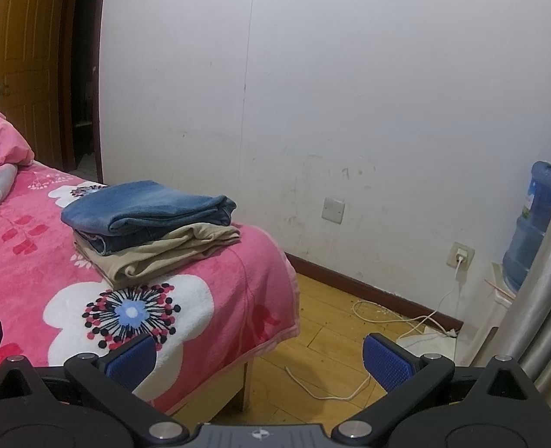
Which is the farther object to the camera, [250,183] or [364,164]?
[250,183]

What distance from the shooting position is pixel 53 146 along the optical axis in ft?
7.51

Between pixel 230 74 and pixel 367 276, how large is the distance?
1.01 metres

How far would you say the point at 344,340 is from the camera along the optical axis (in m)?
1.02

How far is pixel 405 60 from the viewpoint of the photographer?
92.2 cm

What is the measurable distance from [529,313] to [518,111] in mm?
621

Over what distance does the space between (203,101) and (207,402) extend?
1.25 meters

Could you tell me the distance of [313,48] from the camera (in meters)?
1.07

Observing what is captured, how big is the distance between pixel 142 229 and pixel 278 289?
24.2 cm

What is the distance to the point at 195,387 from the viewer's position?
413mm

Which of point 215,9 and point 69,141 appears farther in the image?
point 69,141

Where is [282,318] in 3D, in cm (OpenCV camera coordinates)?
(1.2, 16.3, 54.7)

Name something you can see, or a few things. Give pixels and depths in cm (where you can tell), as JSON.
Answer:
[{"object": "bed", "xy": [3, 265], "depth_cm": 42.4}, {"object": "wooden door", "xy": [28, 61], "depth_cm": 170.2}, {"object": "water bottle", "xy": [532, 226]}, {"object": "folded beige garment", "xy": [163, 251], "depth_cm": 43.2}]

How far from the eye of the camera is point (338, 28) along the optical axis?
99.5 cm

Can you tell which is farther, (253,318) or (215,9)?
(215,9)

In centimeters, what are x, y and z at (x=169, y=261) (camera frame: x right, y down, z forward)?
(-14.7, 5.0, 43.2)

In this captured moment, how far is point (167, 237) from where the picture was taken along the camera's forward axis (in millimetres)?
450

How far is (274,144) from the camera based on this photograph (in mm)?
1279
